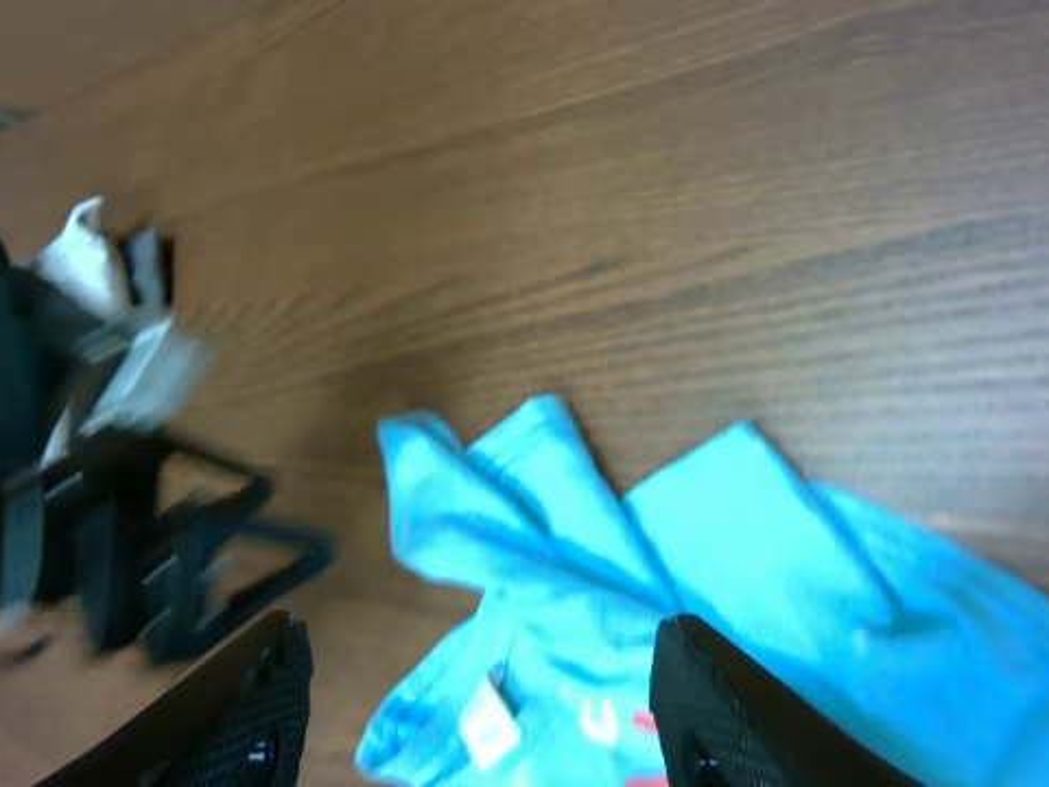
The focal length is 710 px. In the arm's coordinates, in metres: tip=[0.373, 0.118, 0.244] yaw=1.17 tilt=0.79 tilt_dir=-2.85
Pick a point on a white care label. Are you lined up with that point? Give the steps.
White care label: pixel (492, 735)
Going straight down, the gripper lands at: (798, 548)
Error right in the image ≈ -0.140 m
Error up in the image ≈ -0.095 m
Image right, in the arm's axes = (cos(yaw), sin(yaw)) = (cos(1.17), sin(1.17)) = (0.390, 0.921)
Image up, in the arm's axes = (-sin(yaw), cos(yaw)) = (-0.921, 0.390)
Move = error right × image right + error up × image up = -0.140 × (0.390, 0.921) + (-0.095) × (-0.921, 0.390) = (0.033, -0.166) m
New position = tip + move = (0.373, 0.118) + (0.033, -0.166) = (0.406, -0.048) m
Length of the move = √(0.033² + (-0.166)²) = 0.169 m
Lined up (within 0.02 m)? 0.169 ≥ 0.02, so no
